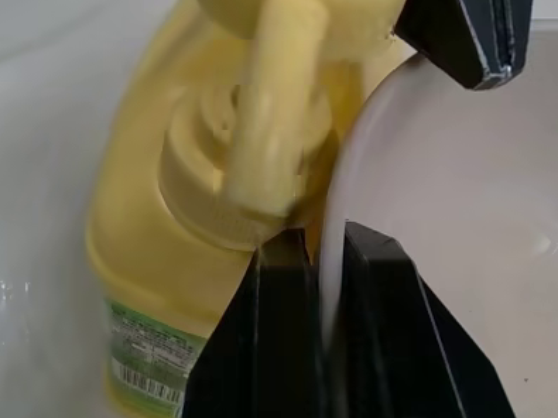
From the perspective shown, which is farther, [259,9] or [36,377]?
[36,377]

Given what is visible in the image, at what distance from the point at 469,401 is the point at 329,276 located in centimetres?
2.4

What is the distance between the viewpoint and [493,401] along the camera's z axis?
0.063m

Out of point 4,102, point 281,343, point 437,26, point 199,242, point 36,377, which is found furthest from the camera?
point 4,102

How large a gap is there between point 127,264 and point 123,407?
2.82 inches

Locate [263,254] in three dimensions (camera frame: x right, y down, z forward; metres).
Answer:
(-0.002, 0.006, 0.077)

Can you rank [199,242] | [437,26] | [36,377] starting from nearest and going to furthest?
[437,26]
[199,242]
[36,377]

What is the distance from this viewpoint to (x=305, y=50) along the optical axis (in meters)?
0.066

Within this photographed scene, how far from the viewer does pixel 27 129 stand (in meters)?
0.261

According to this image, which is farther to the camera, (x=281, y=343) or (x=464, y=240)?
(x=464, y=240)

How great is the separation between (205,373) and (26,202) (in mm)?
201

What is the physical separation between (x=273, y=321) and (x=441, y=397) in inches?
0.82

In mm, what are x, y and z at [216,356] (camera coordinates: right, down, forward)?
(-7, 17, 67)

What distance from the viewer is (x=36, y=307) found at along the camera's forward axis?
0.217 meters

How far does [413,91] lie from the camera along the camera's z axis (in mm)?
99

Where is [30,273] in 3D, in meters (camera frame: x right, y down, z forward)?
(-0.099, 0.025, 0.224)

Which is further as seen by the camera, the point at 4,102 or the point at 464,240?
the point at 4,102

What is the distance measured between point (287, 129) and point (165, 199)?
56 millimetres

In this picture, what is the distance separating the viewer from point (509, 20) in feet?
0.268

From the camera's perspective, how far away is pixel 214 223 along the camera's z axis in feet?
0.375

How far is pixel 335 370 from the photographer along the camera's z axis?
75 millimetres

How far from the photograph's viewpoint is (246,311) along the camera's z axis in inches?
2.77

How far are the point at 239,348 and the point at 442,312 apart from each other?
0.027m
